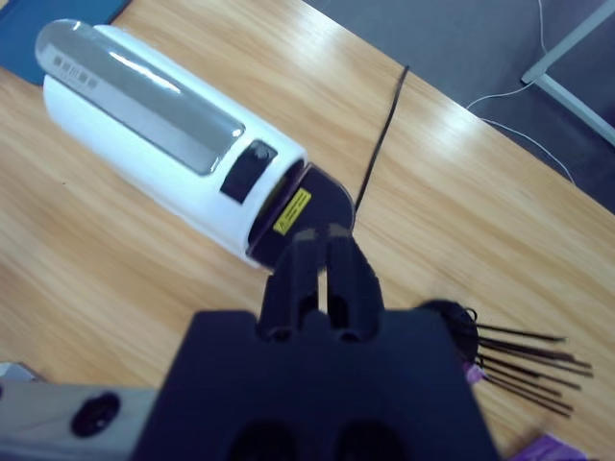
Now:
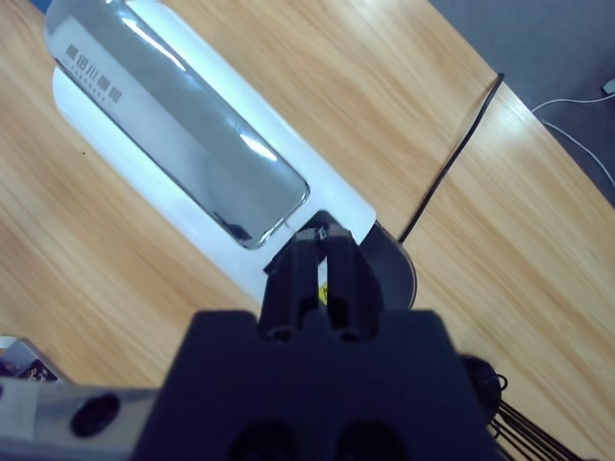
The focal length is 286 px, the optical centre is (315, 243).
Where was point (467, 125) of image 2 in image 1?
[388, 108]
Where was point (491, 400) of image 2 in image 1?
[465, 331]
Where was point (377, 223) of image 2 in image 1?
[314, 166]
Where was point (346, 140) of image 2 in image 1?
[291, 136]
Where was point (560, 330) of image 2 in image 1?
[513, 263]
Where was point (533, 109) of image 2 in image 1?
[466, 108]
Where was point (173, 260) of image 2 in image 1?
[155, 262]
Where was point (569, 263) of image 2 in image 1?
[503, 204]
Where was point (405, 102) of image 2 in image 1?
[334, 99]
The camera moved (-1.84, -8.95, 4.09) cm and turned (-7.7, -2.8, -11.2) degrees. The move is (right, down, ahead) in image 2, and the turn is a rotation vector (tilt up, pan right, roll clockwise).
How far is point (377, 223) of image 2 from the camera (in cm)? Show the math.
In image 1: (314, 166)
Lens distortion: small
Corrected for the turn = (314, 166) rotated by (7.7, 2.8, 11.2) degrees = (348, 126)
Shift in y = 126 - 223 = -97 px
Pixels from centre = 126 - 243 = -117 px
Depth = (focal length × move down - pixels from centre × move ahead) / shift = (286 × (-8.95) - (-117) × 4.09) / (-97) = (-2559.7 - (-478.53)) / (-97) = -2081.17 / (-97) = 21.5 cm
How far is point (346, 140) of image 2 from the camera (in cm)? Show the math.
In image 1: (291, 136)
Lens distortion: small
Corrected for the turn = (291, 136) rotated by (7.7, 2.8, 11.2) degrees = (330, 88)
Shift in y = 88 - 140 = -52 px
Pixels from centre = 88 - 243 = -155 px
Depth = (focal length × move down - pixels from centre × move ahead) / shift = (286 × (-8.95) - (-155) × 4.09) / (-52) = (-2559.7 - (-633.95)) / (-52) = -1925.75 / (-52) = 37.0 cm
